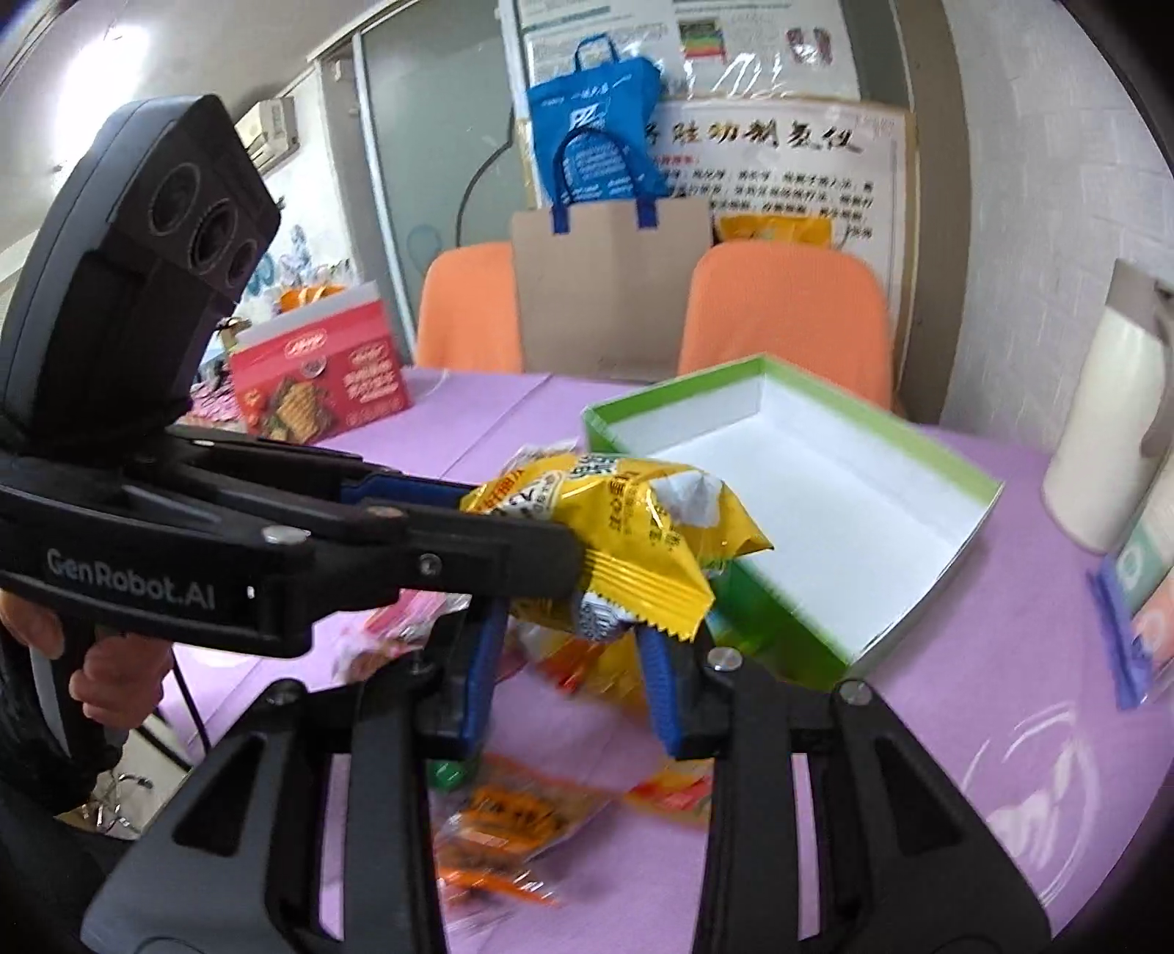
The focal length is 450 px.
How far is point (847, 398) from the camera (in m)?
0.336
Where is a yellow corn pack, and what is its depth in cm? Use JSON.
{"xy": [654, 525], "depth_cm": 10.0}
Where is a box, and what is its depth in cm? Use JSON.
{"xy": [315, 372], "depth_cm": 50.3}
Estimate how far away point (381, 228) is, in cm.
141.3
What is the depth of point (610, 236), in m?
0.799
